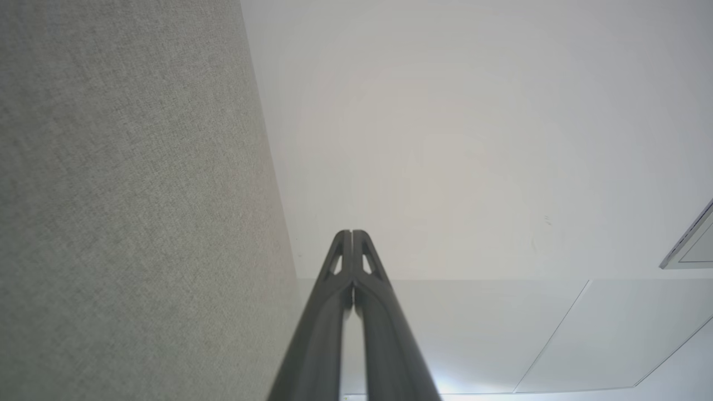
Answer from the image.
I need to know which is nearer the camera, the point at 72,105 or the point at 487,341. the point at 72,105
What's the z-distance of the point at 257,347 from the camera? It's roughly 32.4 cm from the lens.
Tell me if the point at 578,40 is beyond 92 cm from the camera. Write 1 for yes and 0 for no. 0
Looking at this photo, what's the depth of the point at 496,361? I'd say 90.9 cm.
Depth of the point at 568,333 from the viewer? 83.2 cm or so.
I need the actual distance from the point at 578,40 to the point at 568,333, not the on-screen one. Best guess: 84.8 cm.
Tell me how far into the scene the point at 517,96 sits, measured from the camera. It's about 49.5 cm away.
